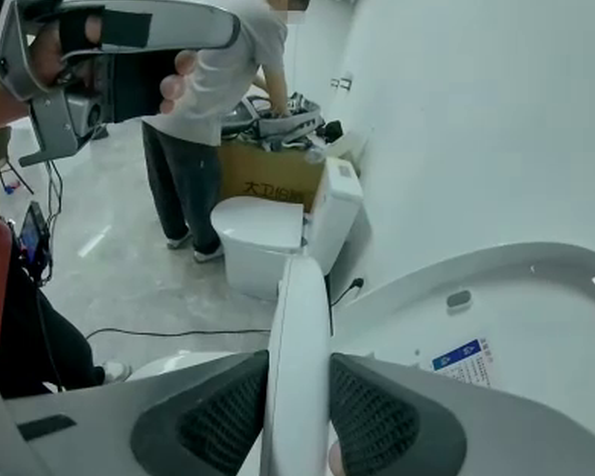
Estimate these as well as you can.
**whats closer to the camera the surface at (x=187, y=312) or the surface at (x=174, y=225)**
Looks like the surface at (x=187, y=312).

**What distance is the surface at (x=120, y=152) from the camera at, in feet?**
Around 6.7 feet.

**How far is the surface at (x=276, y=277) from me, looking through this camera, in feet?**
Maybe 3.4 feet.

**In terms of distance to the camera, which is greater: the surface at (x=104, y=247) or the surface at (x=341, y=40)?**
The surface at (x=341, y=40) is farther.

